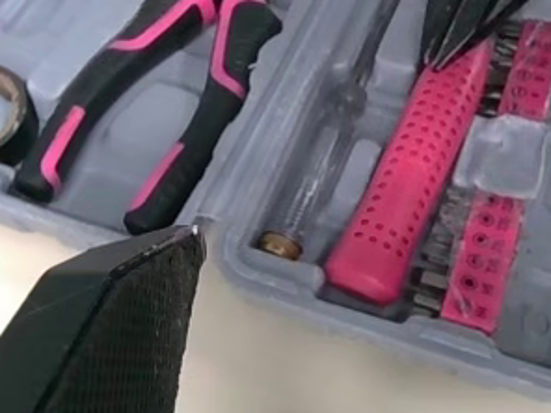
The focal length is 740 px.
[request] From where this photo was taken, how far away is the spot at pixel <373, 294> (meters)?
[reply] Around 0.217 m.
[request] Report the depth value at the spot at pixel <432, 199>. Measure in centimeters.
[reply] Around 23.5 cm.
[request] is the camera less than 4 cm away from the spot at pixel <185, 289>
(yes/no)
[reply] No.
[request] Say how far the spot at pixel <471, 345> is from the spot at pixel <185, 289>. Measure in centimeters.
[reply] I'd say 12.6 cm.
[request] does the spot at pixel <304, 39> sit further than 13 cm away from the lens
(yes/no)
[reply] Yes.
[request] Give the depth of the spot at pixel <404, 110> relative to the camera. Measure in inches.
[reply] It's roughly 9.8 in from the lens.
